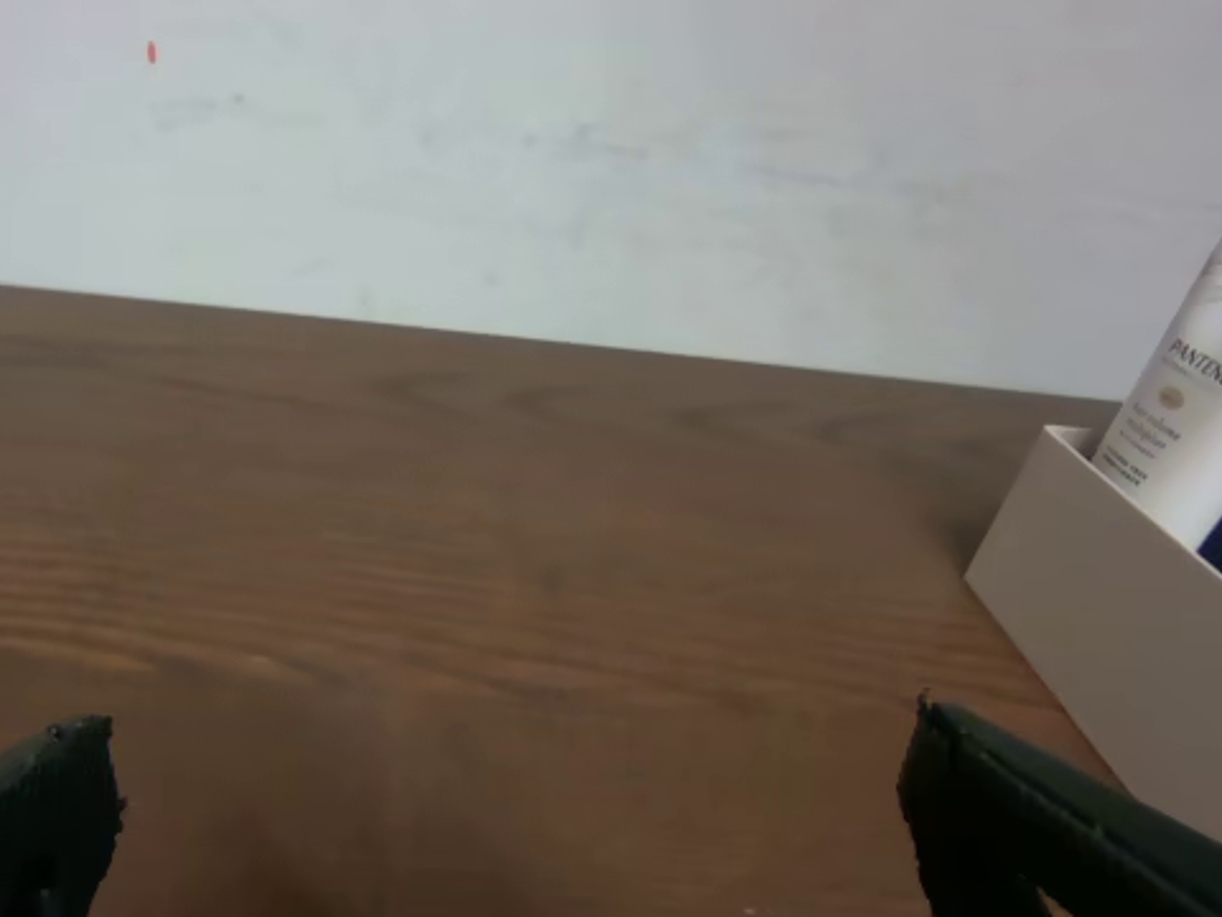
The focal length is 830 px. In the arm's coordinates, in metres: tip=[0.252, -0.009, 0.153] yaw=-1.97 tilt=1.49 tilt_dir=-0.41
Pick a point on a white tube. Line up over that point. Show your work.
White tube: pixel (1210, 411)
Spot straight below the gripper: below the picture
Offset right in the picture ≈ 0.278 m
Offset up in the picture ≈ 0.214 m
Picture right, in the arm's axes = (cos(yaw), sin(yaw)) = (cos(-1.97), sin(-1.97)) = (-0.389, -0.921)
Picture up, in the arm's axes = (-sin(yaw), cos(yaw)) = (0.921, -0.389)
Move = offset right · picture right + offset up · picture up = 0.278 · (-0.389, -0.921) + 0.214 · (0.921, -0.389) = (0.089, -0.339) m
Goal = tip + move = (0.252, -0.009) + (0.089, -0.339) = (0.341, -0.348) m
Length of the move = √(0.089² + (-0.339)²) = 0.350 m
Lined up to begin with (within 0.02 m)? 0.350 ≥ 0.02, so no
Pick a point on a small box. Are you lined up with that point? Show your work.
Small box: pixel (1164, 661)
Spot straight below the gripper: below the picture
Offset right in the picture ≈ 0.266 m
Offset up in the picture ≈ 0.159 m
Picture right, in the arm's axes = (cos(yaw), sin(yaw)) = (cos(-1.97), sin(-1.97)) = (-0.389, -0.921)
Picture up, in the arm's axes = (-sin(yaw), cos(yaw)) = (0.921, -0.389)
Move = offset right · picture right + offset up · picture up = 0.266 · (-0.389, -0.921) + 0.159 · (0.921, -0.389) = (0.043, -0.307) m
Goal = tip + move = (0.252, -0.009) + (0.043, -0.307) = (0.295, -0.316) m
Length of the move = √(0.043² + (-0.307)²) = 0.310 m
Lined up (within 0.02 m)? 0.310 ≥ 0.02, so no
